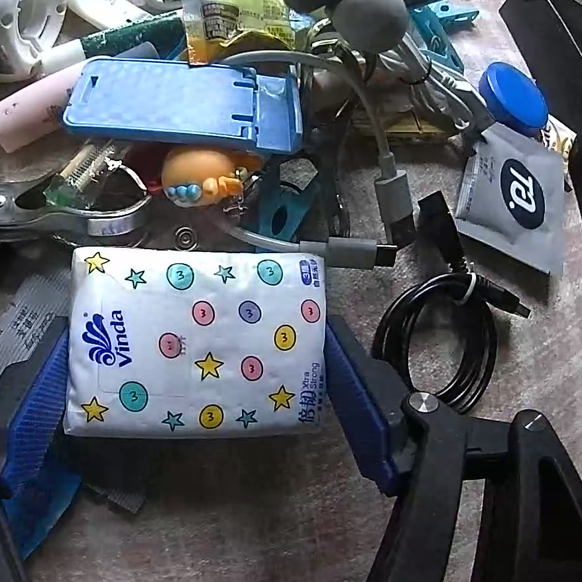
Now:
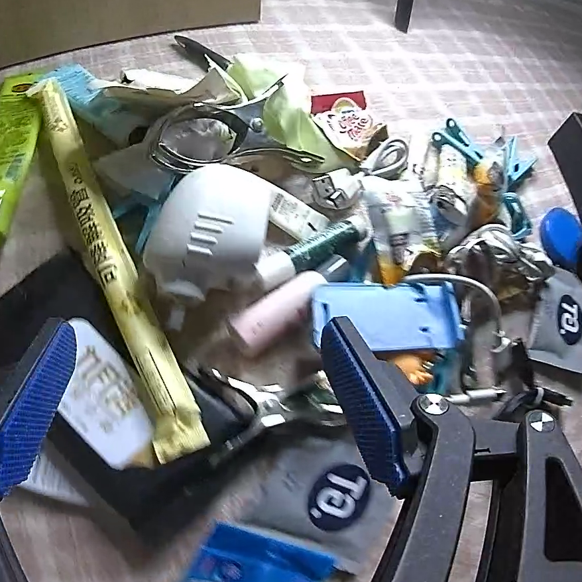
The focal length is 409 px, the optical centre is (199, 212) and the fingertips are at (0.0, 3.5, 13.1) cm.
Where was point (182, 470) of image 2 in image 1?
out of view
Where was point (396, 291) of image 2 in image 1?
[205, 71]
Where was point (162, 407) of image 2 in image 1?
out of view
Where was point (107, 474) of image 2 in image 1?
out of view
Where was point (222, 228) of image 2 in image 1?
out of view
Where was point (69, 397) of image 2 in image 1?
out of view
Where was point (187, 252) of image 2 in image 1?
out of view
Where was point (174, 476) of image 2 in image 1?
out of view
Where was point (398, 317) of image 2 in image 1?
[198, 99]
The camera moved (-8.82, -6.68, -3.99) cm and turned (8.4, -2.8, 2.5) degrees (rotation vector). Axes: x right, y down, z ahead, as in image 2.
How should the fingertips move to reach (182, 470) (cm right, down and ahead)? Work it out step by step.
Match in image 1: out of view, so can't triangulate
Depth by eye ≈ 14.9 cm
Right of the camera ≈ -0.7 cm
Down from the camera ≈ 11.0 cm
From the fingertips = (right, down, depth) − fingertips = (-0.7, 11.0, 14.9) − (0.0, 3.5, 13.1) = (-0.7, 7.5, 1.8) cm
Between the fingers? no
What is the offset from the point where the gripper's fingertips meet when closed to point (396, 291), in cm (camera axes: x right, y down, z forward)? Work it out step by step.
Match in image 1: (205, 71)
Lens distortion: too large to triangulate
Depth by eye ≈ 17.8 cm
Right of the camera ≈ 9.5 cm
Down from the camera ≈ 3.8 cm
From the fingertips = (right, down, depth) − fingertips = (9.5, 3.8, 17.8) − (0.0, 3.5, 13.1) = (9.5, 0.3, 4.7) cm
Between the fingers? no
